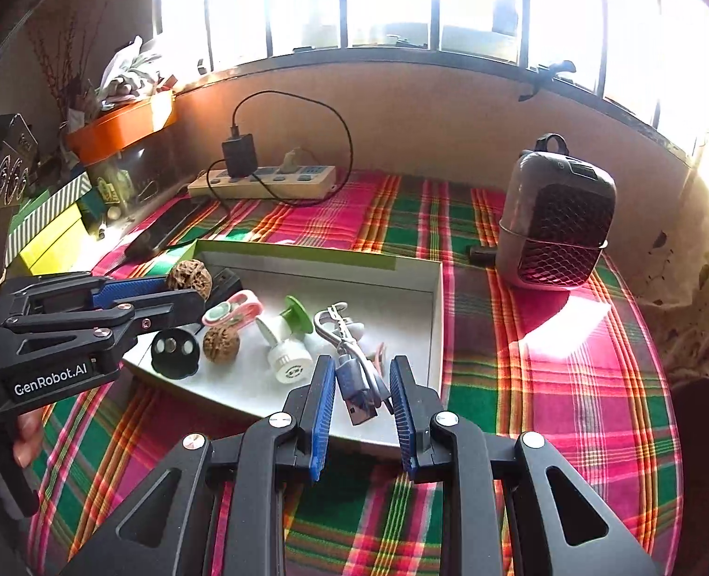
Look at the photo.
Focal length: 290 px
Operator: is the point at <289, 429> more distant from the lens than the point at <337, 201>
Return a boolean.
Robot: False
Operator: What's the camera depth reading for the point at <333, 204> in metres? Number only.
Robot: 0.379
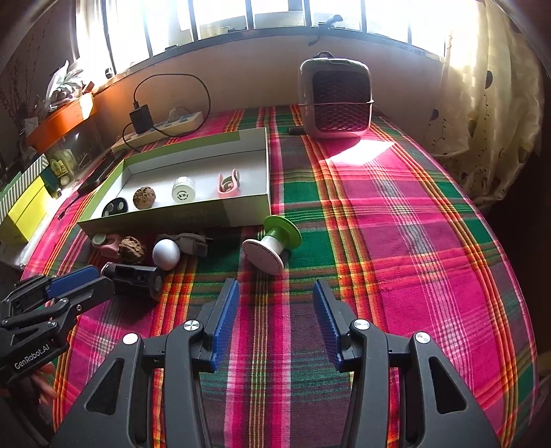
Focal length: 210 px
Operator: is the point at <366, 128> more distant from the lens than the point at <251, 385>
Return a boolean.
Robot: True
Operator: What's the camera depth reading for the point at <332, 367> in metres? Number only.
Robot: 0.107
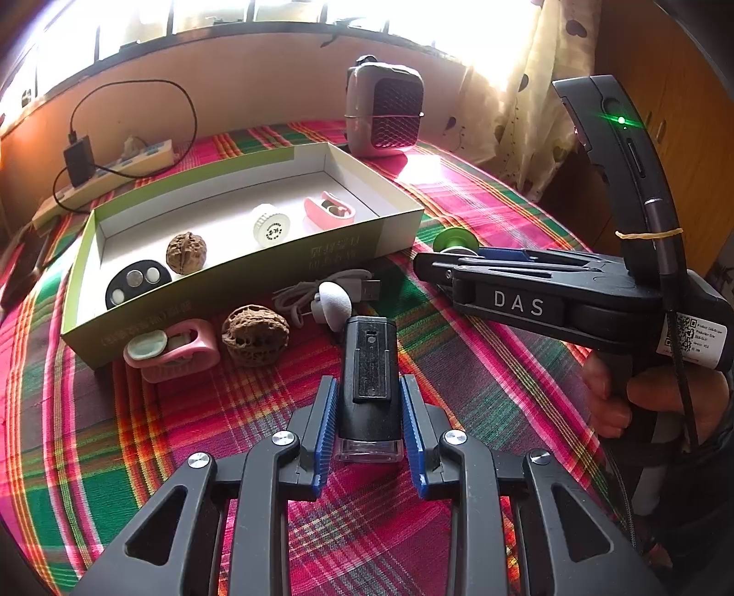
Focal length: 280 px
Operator: is the point at <260, 208> more distant from the lens than the point at <396, 121>
Return a boolean.
Robot: False
Operator: What's the camera depth reading for the point at <581, 150> in metres? Number only.
Robot: 0.601
